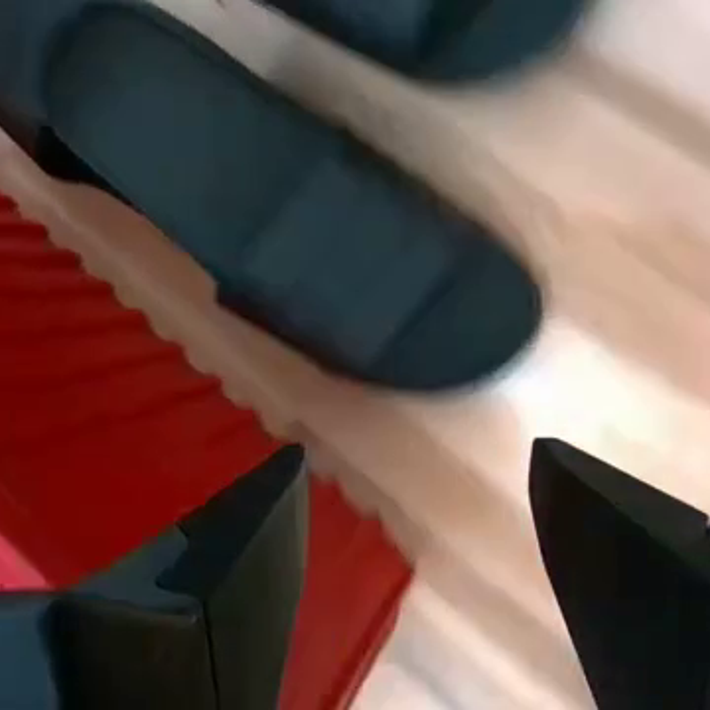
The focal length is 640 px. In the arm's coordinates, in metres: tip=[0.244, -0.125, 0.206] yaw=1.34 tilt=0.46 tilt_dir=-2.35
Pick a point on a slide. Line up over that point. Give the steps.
Slide: pixel (265, 198)
Where the gripper would land: (564, 350)
Error right in the image ≈ -0.118 m
Error up in the image ≈ 0.071 m
Image right, in the arm's axes = (cos(yaw), sin(yaw)) = (cos(1.34), sin(1.34)) = (0.229, 0.973)
Image up, in the arm's axes = (-sin(yaw), cos(yaw)) = (-0.973, 0.229)
Move = error right × image right + error up × image up = -0.118 × (0.229, 0.973) + 0.071 × (-0.973, 0.229) = (-0.096, -0.099) m
Goal = tip + move = (0.244, -0.125) + (-0.096, -0.099) = (0.148, -0.224) m
Distance to move = √((-0.096)² + (-0.099)²) = 0.138 m
Already lined up (within 0.02 m)? 0.138 ≥ 0.02, so no
